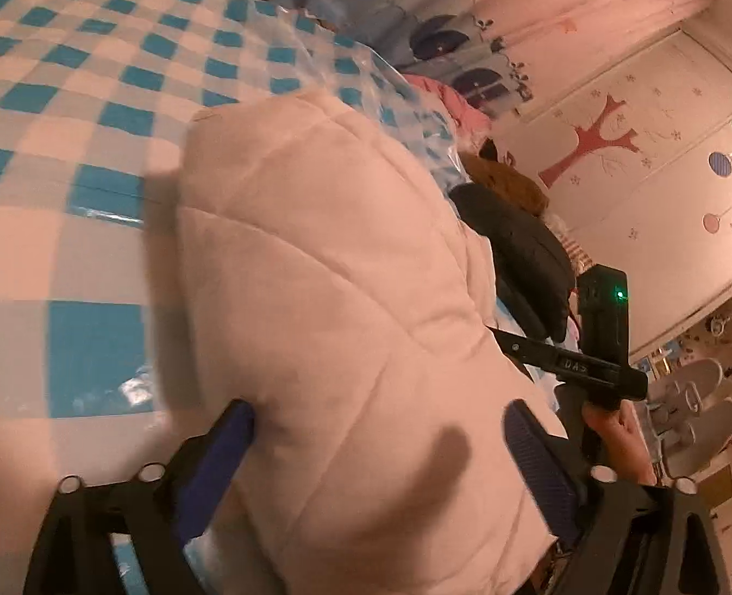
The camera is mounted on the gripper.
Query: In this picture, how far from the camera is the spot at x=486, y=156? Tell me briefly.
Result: 52.4 inches or so.
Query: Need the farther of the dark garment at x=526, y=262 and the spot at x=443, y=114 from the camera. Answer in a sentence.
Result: The more distant is the spot at x=443, y=114.
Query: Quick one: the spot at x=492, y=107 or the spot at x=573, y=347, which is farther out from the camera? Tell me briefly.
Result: Looks like the spot at x=492, y=107.
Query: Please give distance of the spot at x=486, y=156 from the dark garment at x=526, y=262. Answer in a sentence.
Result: They're about 39.7 inches apart.
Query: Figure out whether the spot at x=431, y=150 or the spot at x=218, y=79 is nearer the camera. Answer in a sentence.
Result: It looks like the spot at x=218, y=79 is nearer.
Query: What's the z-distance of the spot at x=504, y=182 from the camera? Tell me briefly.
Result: Approximately 47.9 inches.
